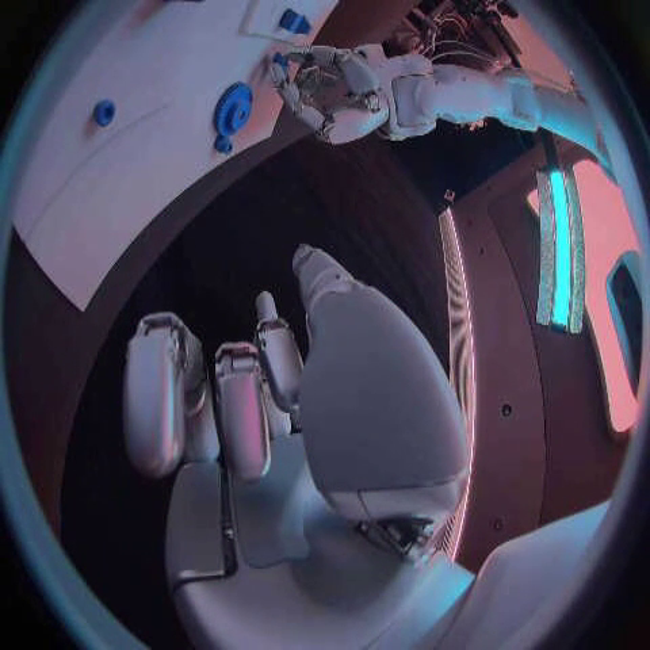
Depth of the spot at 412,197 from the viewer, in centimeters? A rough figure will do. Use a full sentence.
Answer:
The z-distance from the camera to the spot at 412,197 is 177 cm.
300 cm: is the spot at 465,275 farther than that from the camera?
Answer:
No
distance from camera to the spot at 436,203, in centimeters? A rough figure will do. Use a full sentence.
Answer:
The z-distance from the camera to the spot at 436,203 is 224 cm.
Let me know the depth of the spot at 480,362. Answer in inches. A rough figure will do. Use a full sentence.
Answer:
The camera is separated from the spot at 480,362 by 50 in.
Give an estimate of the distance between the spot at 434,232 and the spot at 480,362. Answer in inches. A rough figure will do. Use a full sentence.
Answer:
The estimated distance from the spot at 480,362 to the spot at 434,232 is 58 in.
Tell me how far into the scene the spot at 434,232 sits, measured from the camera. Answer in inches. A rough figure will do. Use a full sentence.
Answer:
From the lens, the spot at 434,232 is about 80 in away.
